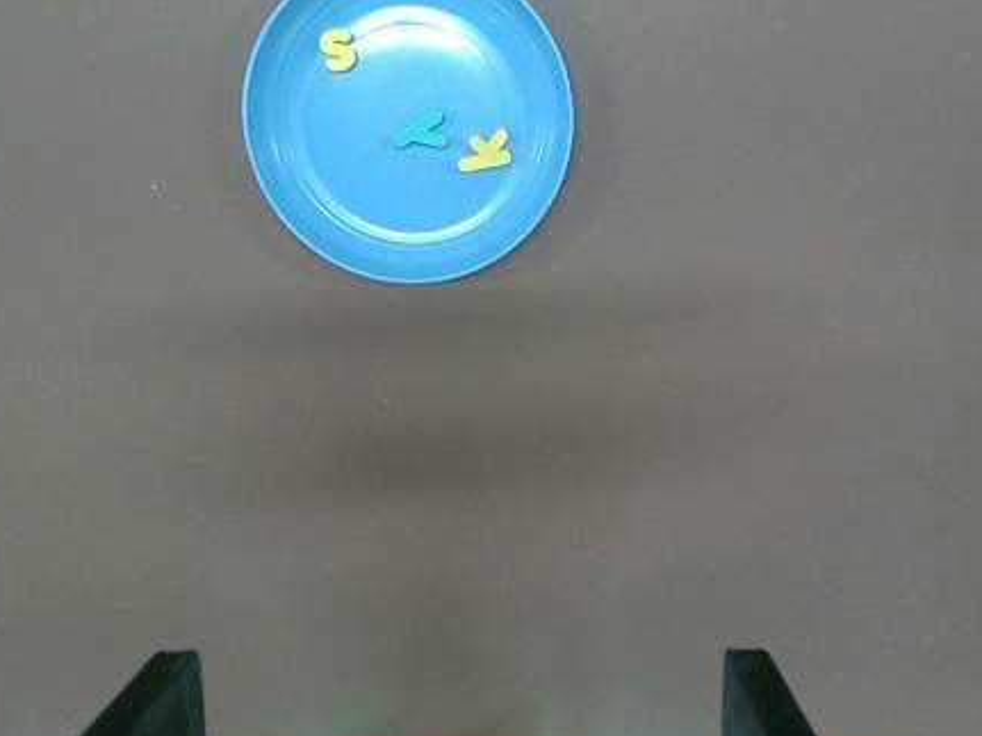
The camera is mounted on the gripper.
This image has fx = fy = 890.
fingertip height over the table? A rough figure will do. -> 43 cm.
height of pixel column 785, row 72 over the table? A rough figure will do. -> 0 cm.
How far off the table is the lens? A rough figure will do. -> 57 cm.
